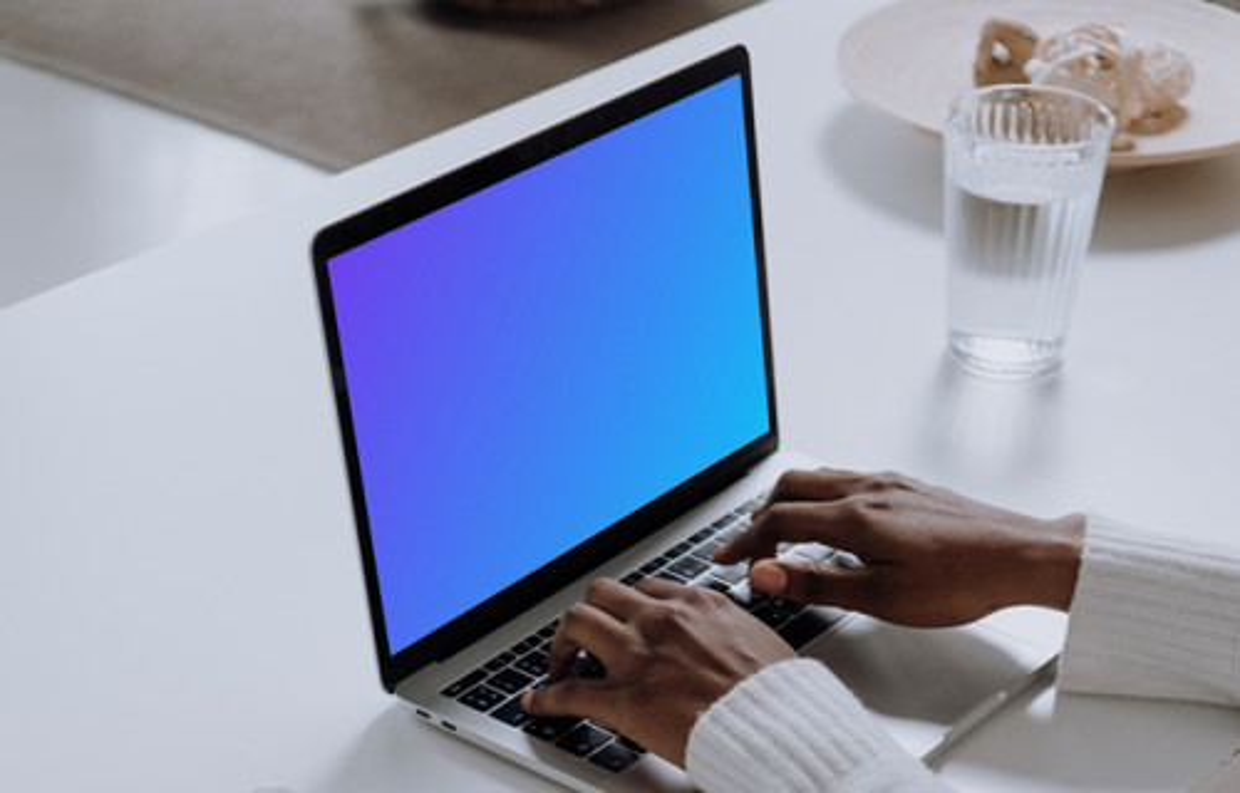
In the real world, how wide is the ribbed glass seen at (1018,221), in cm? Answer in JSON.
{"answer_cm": 7}
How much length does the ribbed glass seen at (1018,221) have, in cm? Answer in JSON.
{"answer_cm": 15}
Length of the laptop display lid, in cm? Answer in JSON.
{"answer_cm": 32}
